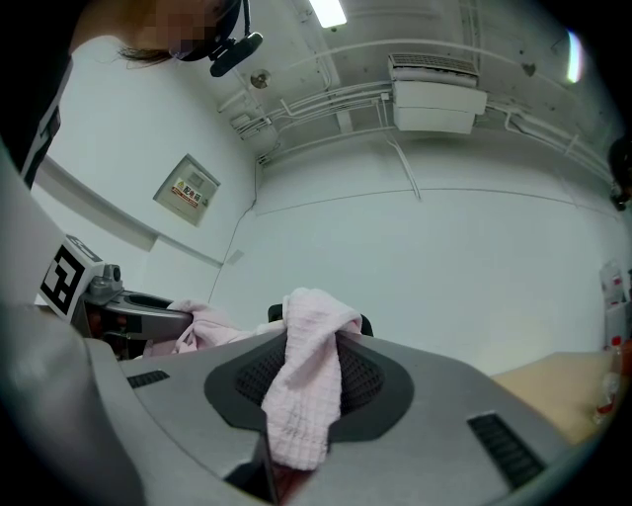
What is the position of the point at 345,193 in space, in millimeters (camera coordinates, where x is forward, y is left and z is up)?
(1397, -286, 602)

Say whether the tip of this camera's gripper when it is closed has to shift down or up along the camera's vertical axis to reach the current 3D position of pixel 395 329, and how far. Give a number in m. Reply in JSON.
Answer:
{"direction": "down", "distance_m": 0.406}

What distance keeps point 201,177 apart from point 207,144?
42.2 cm

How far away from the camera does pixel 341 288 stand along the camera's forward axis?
102.8 cm

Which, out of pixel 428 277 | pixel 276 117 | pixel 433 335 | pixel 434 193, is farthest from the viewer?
pixel 276 117

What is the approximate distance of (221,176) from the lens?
4.754 ft

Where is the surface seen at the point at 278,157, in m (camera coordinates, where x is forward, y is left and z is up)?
(2.010, 0.565, 1.473)

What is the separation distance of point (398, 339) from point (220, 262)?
68.67 inches

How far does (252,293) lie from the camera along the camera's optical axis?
127.3 cm

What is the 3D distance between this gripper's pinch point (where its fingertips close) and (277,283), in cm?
117.9

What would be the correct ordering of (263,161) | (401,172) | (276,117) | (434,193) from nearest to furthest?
1. (434,193)
2. (401,172)
3. (276,117)
4. (263,161)

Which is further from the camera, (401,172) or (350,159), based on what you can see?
(350,159)

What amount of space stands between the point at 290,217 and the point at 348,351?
1.525m

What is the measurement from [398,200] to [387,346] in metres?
1.379

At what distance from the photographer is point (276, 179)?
1.935 metres

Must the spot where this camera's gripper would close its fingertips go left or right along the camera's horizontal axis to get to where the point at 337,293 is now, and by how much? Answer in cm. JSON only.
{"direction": "right", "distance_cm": 15.5}

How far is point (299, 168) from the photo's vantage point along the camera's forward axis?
6.084 ft

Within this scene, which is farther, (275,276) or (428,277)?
(275,276)

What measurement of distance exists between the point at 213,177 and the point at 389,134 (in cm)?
215.6

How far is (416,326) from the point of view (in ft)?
2.477

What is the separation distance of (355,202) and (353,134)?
114.3 centimetres

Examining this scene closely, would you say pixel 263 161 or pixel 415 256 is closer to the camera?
pixel 415 256

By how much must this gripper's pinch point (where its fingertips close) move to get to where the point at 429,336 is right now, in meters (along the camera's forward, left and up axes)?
(0.595, -0.682, -0.438)

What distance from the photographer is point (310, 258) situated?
122.3 centimetres

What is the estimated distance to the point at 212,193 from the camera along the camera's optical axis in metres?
1.370

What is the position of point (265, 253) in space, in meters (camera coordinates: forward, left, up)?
(1.431, 0.503, 0.008)

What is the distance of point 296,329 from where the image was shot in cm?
10.1
